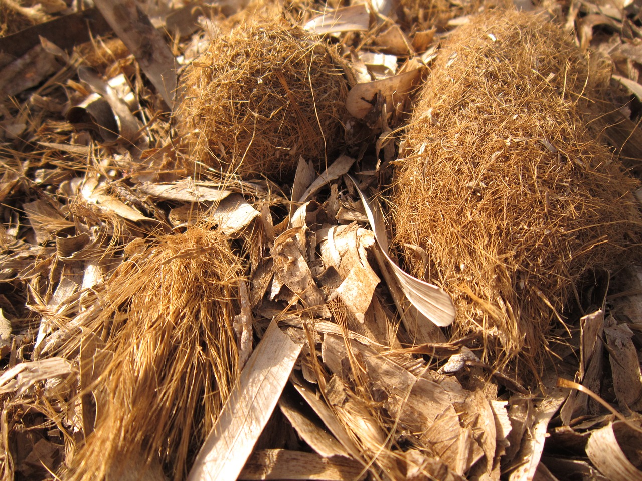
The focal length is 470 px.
[INFO] camera-to-pale curved leaf fragment at [408, 283] distance: 121 mm
[INFO] lens-to-clump of golden fiber at [262, 101] distance: 132 mm
[INFO] depth offset point [354, 37] relative to point [411, 85]: 29 mm
[INFO] camera proximity point [218, 340] vs point [79, 225]: point [218, 340]
